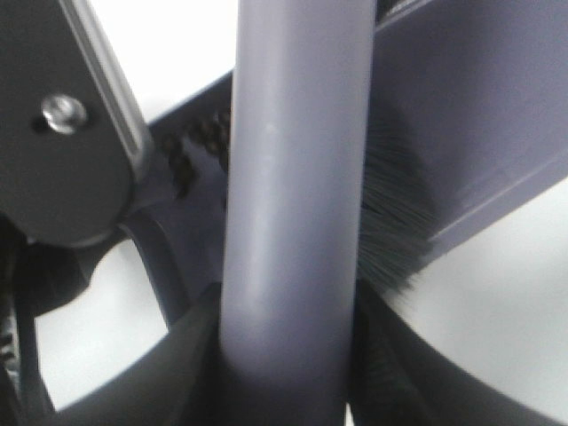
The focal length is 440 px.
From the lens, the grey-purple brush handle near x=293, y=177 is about 9.0cm away.
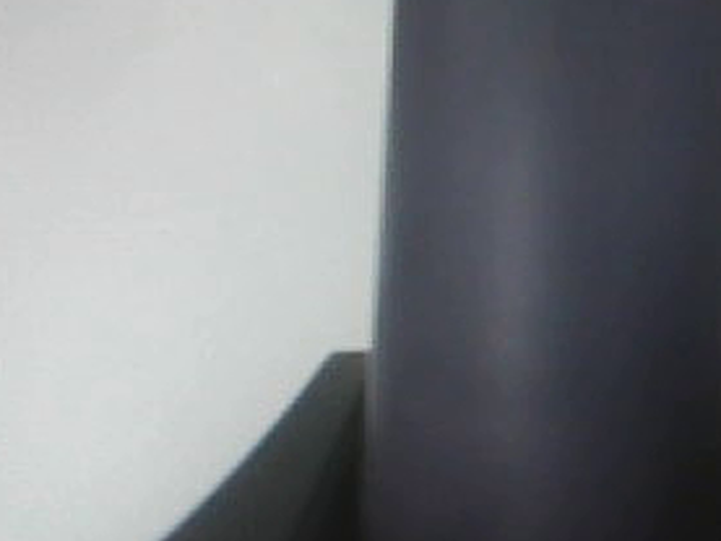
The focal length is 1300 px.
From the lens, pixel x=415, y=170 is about 9.9cm away.
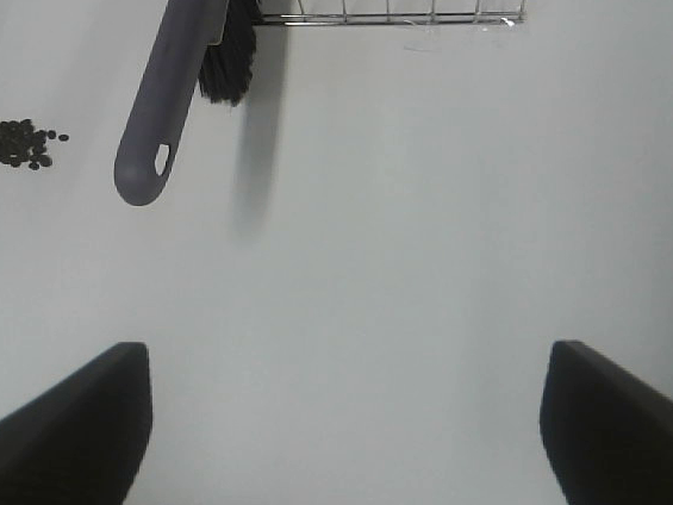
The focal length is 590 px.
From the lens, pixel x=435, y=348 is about 43.9cm away.
